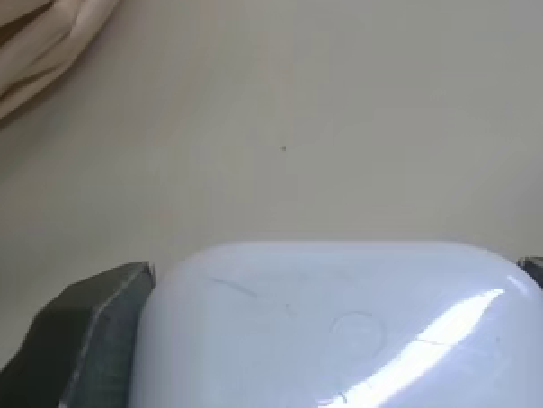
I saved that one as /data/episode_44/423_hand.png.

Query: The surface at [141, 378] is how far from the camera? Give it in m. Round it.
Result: Approx. 0.08 m
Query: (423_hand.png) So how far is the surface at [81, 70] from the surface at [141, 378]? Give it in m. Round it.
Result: Approx. 0.09 m
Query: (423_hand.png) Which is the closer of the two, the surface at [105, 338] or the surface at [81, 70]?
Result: The surface at [105, 338]
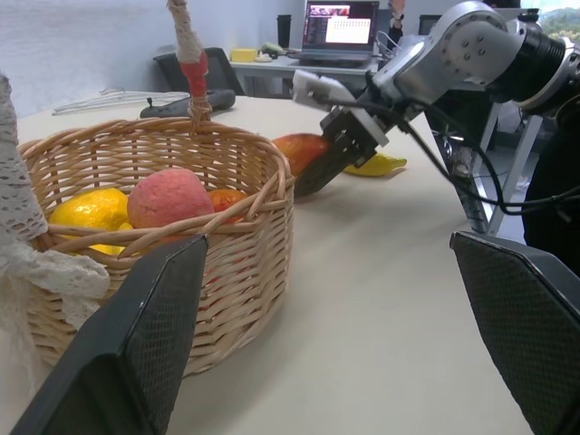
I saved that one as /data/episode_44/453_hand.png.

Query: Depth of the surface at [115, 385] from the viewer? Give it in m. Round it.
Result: Approx. 0.06 m
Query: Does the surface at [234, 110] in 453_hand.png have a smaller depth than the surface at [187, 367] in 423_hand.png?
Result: No
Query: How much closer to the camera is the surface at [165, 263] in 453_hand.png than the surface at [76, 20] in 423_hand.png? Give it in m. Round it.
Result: 0.07 m
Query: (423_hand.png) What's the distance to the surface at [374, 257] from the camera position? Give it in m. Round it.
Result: Approx. 0.09 m
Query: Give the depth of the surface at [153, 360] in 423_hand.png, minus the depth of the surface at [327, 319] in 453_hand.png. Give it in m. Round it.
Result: -0.18 m
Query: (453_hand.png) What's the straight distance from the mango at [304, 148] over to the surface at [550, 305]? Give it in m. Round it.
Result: Approx. 0.33 m
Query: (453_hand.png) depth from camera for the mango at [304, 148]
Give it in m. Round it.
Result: Approx. 0.38 m
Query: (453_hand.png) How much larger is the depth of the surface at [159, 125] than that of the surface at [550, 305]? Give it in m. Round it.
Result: Approx. 0.27 m
